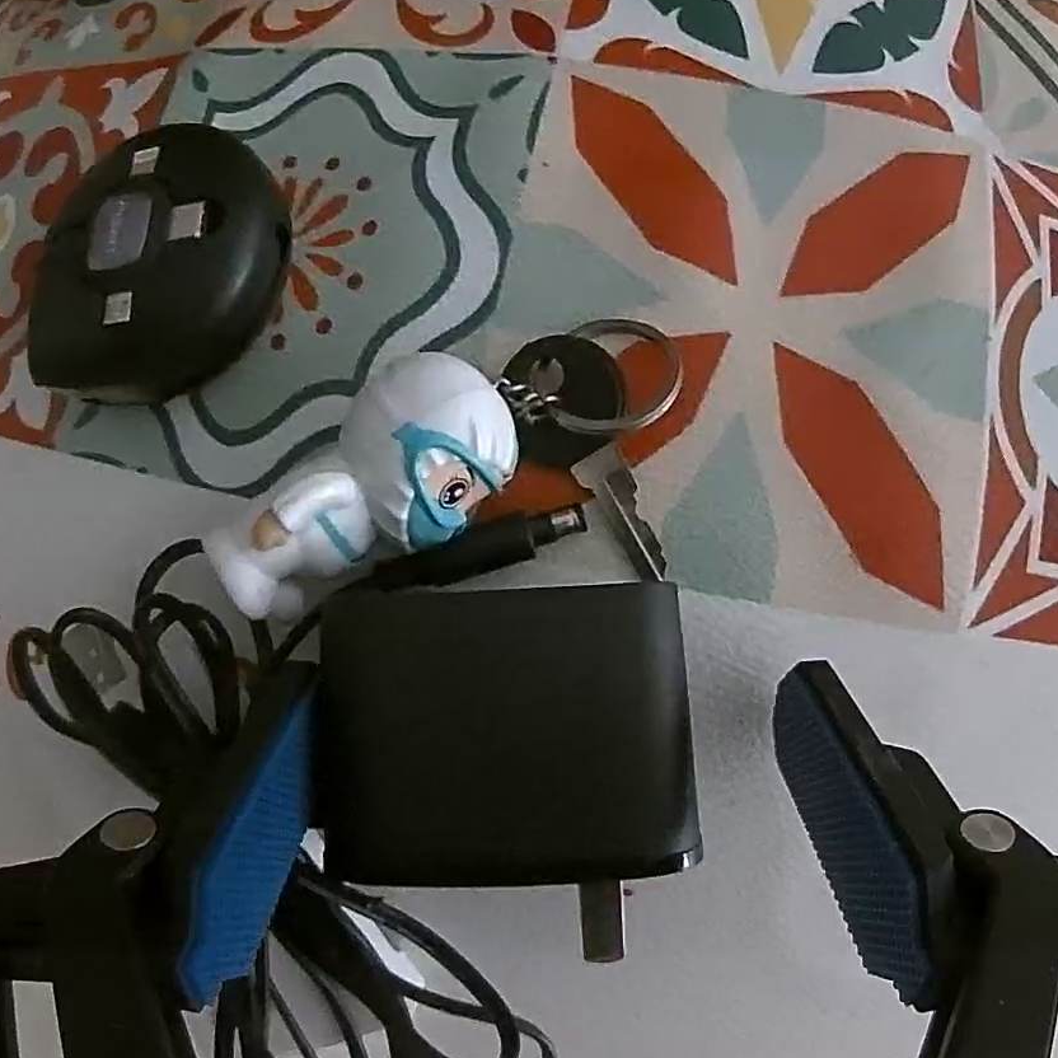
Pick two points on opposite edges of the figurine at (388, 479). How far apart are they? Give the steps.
Real size ≈ 5.0 cm
Edges: (248, 616), (490, 381)
Size in pixels = √((490 − 248)² + (616 − 381)²) = 337 px
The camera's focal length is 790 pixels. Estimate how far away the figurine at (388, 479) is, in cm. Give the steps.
Depth = focal length × real size ÷ size in pixels = 790 × 5.0 ÷ 337 = 11.7 cm
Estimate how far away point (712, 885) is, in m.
0.121
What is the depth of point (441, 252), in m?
0.142
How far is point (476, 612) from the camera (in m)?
0.103
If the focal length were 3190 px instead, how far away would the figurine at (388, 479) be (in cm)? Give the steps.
Depth = focal length × real size ÷ size in pixels = 3190 × 5.0 ÷ 337 = 47.3 cm
